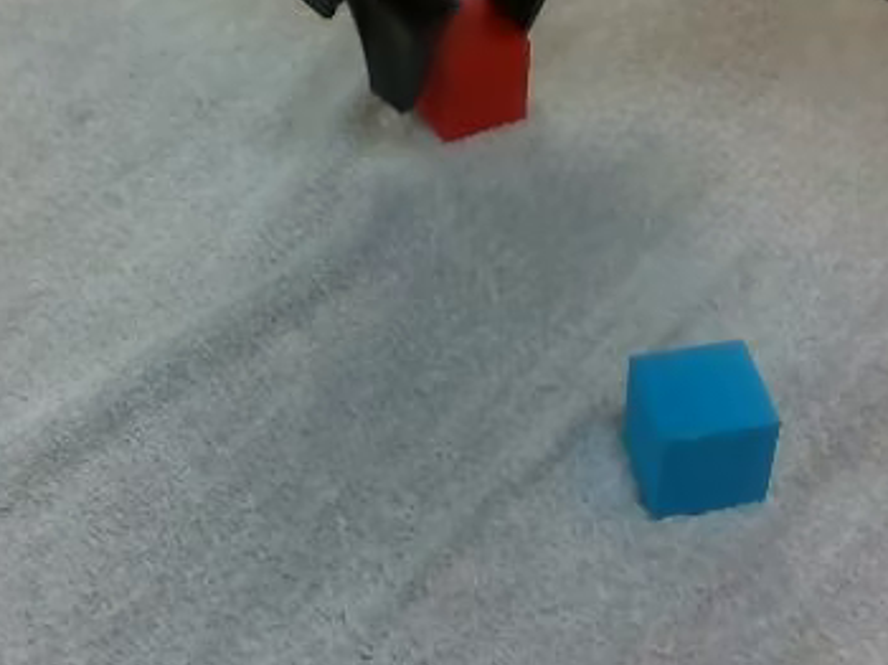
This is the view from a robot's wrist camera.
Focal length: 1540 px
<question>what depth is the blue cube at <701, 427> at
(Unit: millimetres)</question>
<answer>Approx. 488 millimetres</answer>
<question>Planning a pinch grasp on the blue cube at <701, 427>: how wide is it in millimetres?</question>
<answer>Approx. 52 millimetres</answer>
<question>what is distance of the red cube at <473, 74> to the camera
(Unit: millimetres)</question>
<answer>Approx. 620 millimetres</answer>
